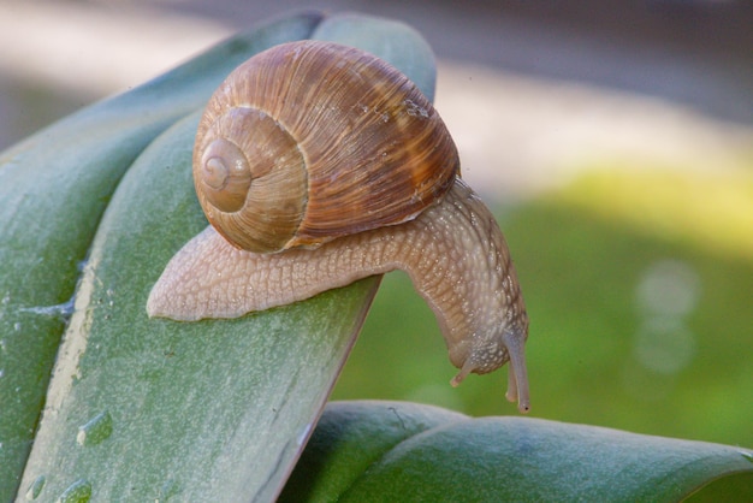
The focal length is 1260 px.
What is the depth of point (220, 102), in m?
0.19
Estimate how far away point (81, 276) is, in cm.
19.3
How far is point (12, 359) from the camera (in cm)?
18.7
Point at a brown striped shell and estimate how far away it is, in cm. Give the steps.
Position in the image: (316, 149)
Edge pixels: (194, 161), (449, 135)
Apparent size = sqrt((449 - 194)^2 + (161 - 135)^2) = 256 px
Real size ≈ 3.9 cm
Depth = focal length * real size / apparent size = 1260 * 3.9 / 256 = 19.2 cm
